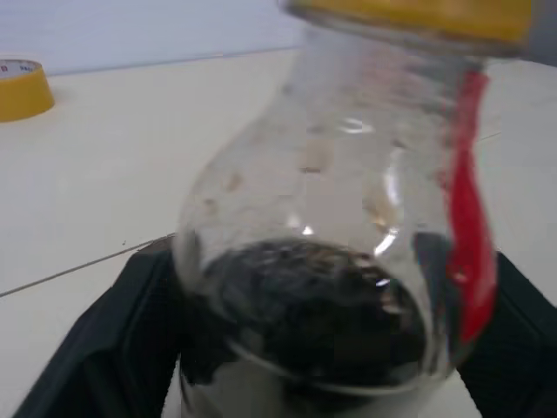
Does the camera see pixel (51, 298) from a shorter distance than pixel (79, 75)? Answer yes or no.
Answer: Yes
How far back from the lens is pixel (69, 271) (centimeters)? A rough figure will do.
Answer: 19 centimetres
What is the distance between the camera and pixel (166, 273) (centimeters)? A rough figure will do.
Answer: 7 centimetres
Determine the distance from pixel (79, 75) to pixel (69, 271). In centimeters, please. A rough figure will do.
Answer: 40 centimetres
